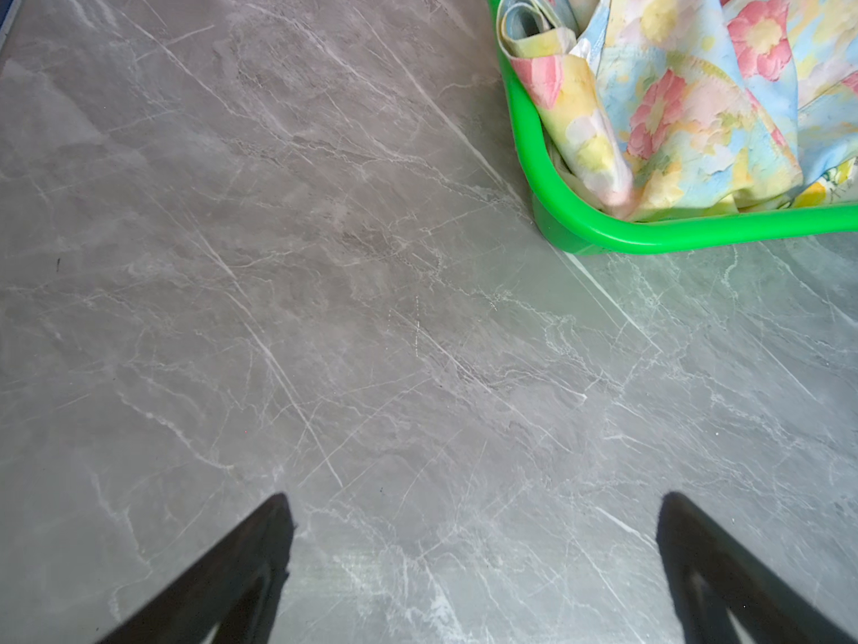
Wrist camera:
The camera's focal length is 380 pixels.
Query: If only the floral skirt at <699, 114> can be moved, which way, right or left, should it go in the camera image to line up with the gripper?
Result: left
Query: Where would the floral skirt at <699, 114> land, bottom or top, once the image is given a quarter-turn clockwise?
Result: bottom
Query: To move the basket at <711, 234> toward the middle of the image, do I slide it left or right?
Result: left
